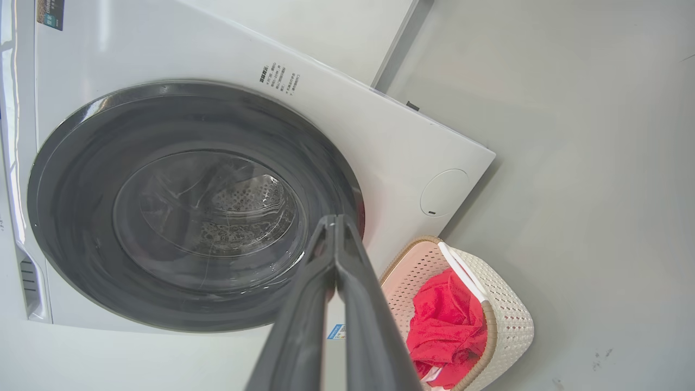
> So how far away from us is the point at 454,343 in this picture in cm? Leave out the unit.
41.3
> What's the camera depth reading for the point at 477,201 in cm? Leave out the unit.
57.5
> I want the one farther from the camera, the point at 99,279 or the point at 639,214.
point at 99,279
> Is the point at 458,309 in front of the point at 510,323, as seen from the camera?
nope
